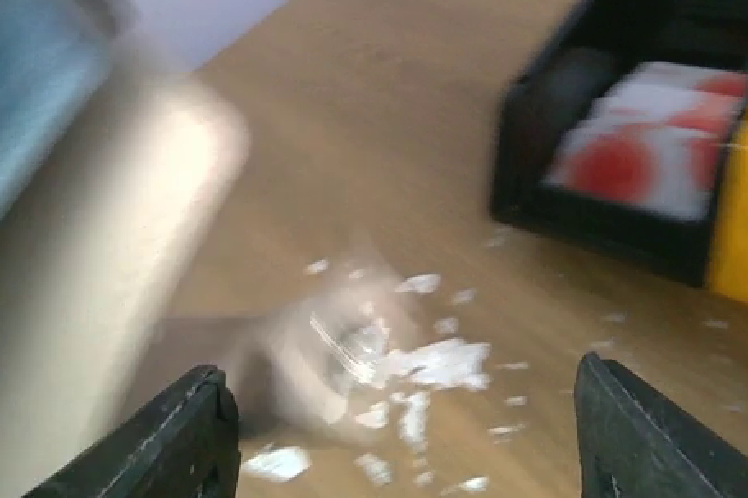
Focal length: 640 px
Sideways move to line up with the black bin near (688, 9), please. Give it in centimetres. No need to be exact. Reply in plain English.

Laterally, the black bin near (688, 9) lies away from the gripper tips by 17 centimeters right.

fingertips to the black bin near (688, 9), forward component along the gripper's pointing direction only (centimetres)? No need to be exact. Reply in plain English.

To be level with the black bin near (688, 9), the gripper must still advance 32 centimeters.

